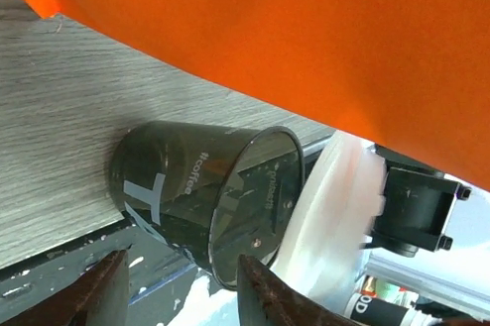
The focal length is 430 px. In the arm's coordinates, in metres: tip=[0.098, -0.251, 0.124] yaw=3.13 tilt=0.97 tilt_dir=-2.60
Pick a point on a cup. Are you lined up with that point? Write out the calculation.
Cup: at (207, 179)
Spot straight below the gripper: (9, 189)
Offset right in the image ≈ 0.054 m
Offset up in the image ≈ 0.010 m
Image right, in the arm's axes = (cos(yaw), sin(yaw)) = (cos(3.13), sin(3.13)) = (-1.000, 0.012)
Image up, in the arm's axes = (-sin(yaw), cos(yaw)) = (-0.012, -1.000)
Move = offset right × image right + offset up × image up = 0.054 × (-1.000, 0.012) + 0.010 × (-0.012, -1.000) = (-0.054, -0.009) m
Goal = tip + move = (0.098, -0.251) + (-0.054, -0.009) = (0.044, -0.260) m
Length of the move = √((-0.054)² + (-0.009)²) = 0.055 m
Lined up (within 0.02 m)? 0.055 ≥ 0.02, so no
